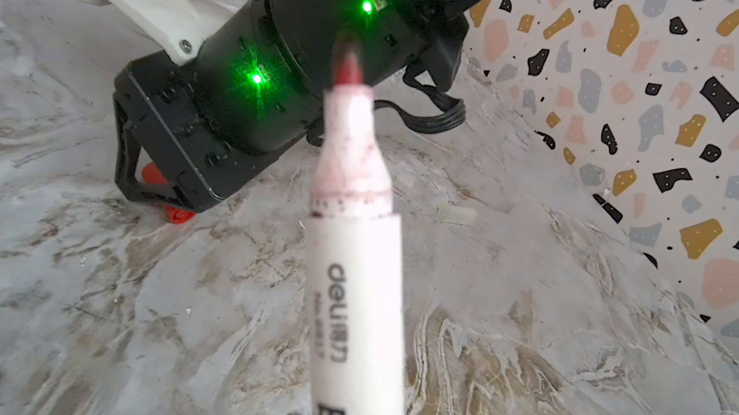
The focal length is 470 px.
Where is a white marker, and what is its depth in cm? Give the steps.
Pixel: (352, 232)
Edge pixels: (311, 357), (403, 354)
Span in pixels = √((403 − 311)² + (357 − 354)²) = 92 px
Real span ≈ 1.3 cm
Distance from the camera = focal length × real span ÷ span in pixels = 470 × 1.3 ÷ 92 = 6.6 cm
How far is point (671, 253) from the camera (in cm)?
66.8
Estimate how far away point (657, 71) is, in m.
0.65
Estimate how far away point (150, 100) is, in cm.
20.3
